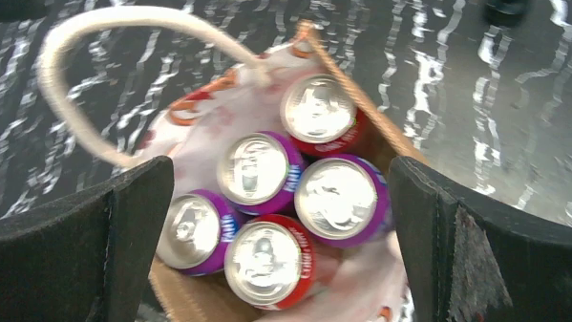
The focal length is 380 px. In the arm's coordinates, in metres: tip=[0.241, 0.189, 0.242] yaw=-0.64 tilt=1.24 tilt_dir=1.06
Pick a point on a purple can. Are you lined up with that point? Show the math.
Purple can: at (342, 201)
Spot straight below the gripper: (343, 199)
Error right in the image ≈ -0.001 m
Error up in the image ≈ -0.002 m
Image right, in the arm's axes = (cos(yaw), sin(yaw)) = (cos(-0.64), sin(-0.64)) = (0.802, -0.597)
Image up, in the arm's axes = (-sin(yaw), cos(yaw)) = (0.597, 0.802)
Move = error right × image right + error up × image up = -0.001 × (0.802, -0.597) + (-0.002) × (0.597, 0.802) = (-0.002, -0.001) m
Goal = tip + move = (0.241, 0.189) + (-0.002, -0.001) = (0.239, 0.188) m
Distance to move = √((-0.002)² + (-0.001)²) = 0.002 m
Lined up (within 0.02 m)? 0.002 < 0.02, so yes
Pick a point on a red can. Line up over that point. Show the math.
Red can: at (276, 266)
Spot straight below the gripper: (343, 199)
Error right in the image ≈ -0.047 m
Error up in the image ≈ -0.042 m
Image right, in the arm's axes = (cos(yaw), sin(yaw)) = (cos(-0.64), sin(-0.64)) = (0.802, -0.597)
Image up, in the arm's axes = (-sin(yaw), cos(yaw)) = (0.597, 0.802)
Move = error right × image right + error up × image up = -0.047 × (0.802, -0.597) + (-0.042) × (0.597, 0.802) = (-0.063, -0.006) m
Goal = tip + move = (0.241, 0.189) + (-0.063, -0.006) = (0.178, 0.183) m
Distance to move = √((-0.063)² + (-0.006)²) = 0.063 m
Lined up already (within 0.02 m)? 0.063 ≥ 0.02, so no
